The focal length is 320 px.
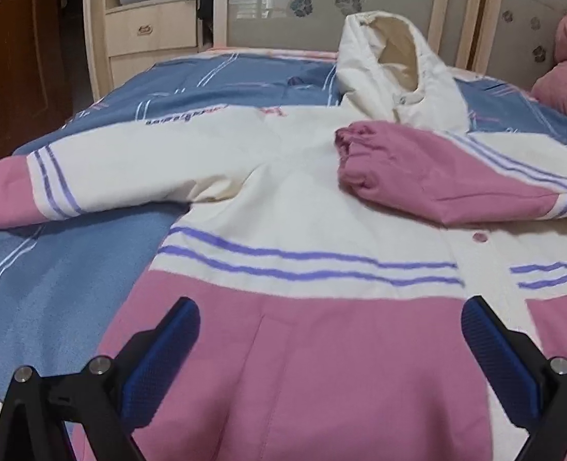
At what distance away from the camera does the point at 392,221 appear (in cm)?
27.4

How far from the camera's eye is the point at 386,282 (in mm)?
217

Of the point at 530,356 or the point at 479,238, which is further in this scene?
the point at 479,238

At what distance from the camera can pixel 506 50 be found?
0.865 meters

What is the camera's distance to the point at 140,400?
0.071 m

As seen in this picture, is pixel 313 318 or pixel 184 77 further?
pixel 184 77

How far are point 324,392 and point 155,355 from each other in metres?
0.110

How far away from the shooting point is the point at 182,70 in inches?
28.35

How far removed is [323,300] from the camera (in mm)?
206

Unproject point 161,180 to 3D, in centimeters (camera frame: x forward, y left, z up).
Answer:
(27.3, 11.2, 4.3)

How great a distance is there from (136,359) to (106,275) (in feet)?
0.586

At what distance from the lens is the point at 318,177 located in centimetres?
30.9

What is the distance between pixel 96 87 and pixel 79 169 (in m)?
1.127

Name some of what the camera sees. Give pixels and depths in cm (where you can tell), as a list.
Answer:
- jacket (308, 252): 23.8 cm
- bed (44, 252)

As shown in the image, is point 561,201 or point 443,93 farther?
point 443,93

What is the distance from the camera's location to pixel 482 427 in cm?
14.2

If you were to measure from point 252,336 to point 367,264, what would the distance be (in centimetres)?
10.1

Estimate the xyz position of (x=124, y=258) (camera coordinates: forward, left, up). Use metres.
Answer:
(0.239, 0.132, -0.025)
